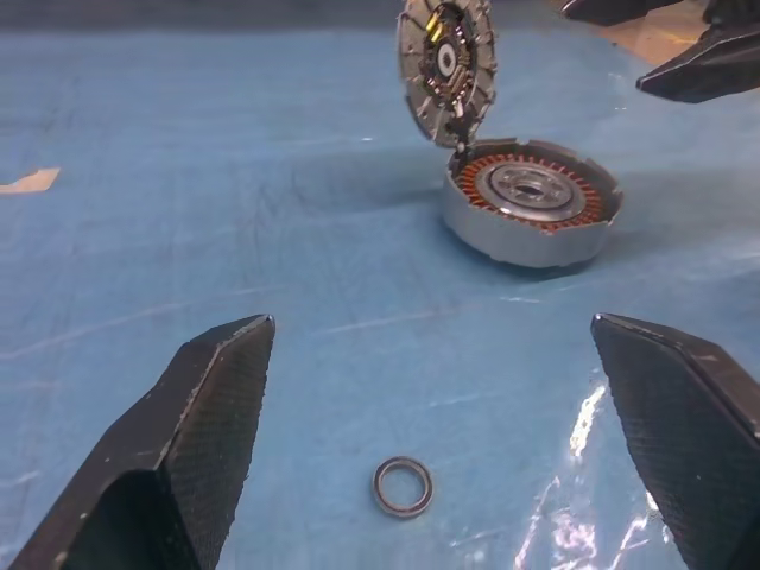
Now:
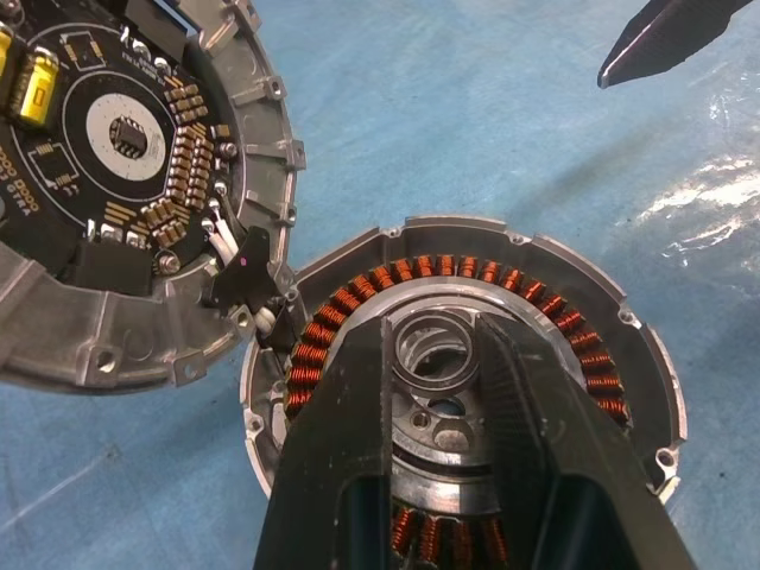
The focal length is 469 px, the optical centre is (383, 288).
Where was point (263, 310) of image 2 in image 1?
[461, 143]
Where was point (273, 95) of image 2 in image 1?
[491, 69]
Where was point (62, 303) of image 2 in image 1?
[422, 92]
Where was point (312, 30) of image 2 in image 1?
[504, 72]
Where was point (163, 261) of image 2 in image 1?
[441, 104]
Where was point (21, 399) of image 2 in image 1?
[333, 167]
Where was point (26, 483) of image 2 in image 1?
[335, 190]
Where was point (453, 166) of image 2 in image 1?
hidden
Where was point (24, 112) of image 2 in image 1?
[431, 40]
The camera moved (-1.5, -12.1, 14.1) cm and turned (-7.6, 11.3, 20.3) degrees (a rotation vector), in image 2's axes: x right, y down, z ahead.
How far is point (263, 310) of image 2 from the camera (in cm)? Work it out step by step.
Same point in image 1: (461, 143)
Lens distortion: small
With the camera's turn undone = (461, 143) rotated by (7.6, -11.3, -20.3) degrees = (302, 70)
Shift in y = 70 - 310 = -240 px
Pixels from centre = 70 - 288 = -218 px
Depth = (focal length * move down - pixels from centre * move ahead) / shift = (469 * (-12.1) - (-218) * 14.1) / (-240) = (-5674.9 - (-3073.8)) / (-240) = -2601.1 / (-240) = 10.8 cm
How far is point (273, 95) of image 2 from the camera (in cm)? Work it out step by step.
Same point in image 1: (491, 69)
Lens distortion: small
With the camera's turn undone = (491, 69) rotated by (7.6, -11.3, -20.3) degrees = (304, -18)
Shift in y = -18 - 95 = -113 px
Pixels from centre = -18 - 288 = -306 px
Depth = (focal length * move down - pixels from centre * move ahead) / shift = (469 * (-12.1) - (-306) * 14.1) / (-113) = (-5674.9 - (-4314.6)) / (-113) = -1360.3 / (-113) = 12.0 cm
